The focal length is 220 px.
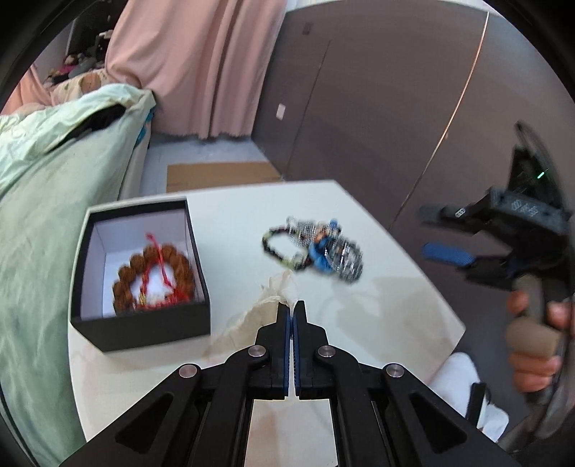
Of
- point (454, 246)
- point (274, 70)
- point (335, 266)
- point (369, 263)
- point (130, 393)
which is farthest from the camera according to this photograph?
point (274, 70)

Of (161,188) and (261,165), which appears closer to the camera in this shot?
(161,188)

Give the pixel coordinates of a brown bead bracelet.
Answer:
[154, 280]

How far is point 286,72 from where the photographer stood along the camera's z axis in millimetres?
1049

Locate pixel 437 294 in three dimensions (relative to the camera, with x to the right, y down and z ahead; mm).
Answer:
(217, 66, 267)

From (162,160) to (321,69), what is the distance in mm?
1058

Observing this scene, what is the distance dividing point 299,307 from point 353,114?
0.87 metres

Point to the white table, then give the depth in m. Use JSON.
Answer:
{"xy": [229, 230], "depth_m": 0.257}

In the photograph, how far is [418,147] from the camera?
1.771 ft

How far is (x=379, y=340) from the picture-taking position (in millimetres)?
201

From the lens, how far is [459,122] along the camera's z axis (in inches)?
15.59

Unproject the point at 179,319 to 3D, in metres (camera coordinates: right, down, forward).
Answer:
(-0.073, 0.047, 0.129)

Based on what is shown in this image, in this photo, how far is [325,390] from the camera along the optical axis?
65 mm

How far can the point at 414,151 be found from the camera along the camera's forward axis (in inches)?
21.88

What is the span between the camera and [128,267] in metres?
0.17

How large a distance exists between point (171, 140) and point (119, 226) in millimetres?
1613

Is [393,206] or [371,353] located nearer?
[371,353]

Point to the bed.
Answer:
(43,201)

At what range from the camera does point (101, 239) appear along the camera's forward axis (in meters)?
0.16

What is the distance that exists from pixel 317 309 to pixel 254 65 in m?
1.61
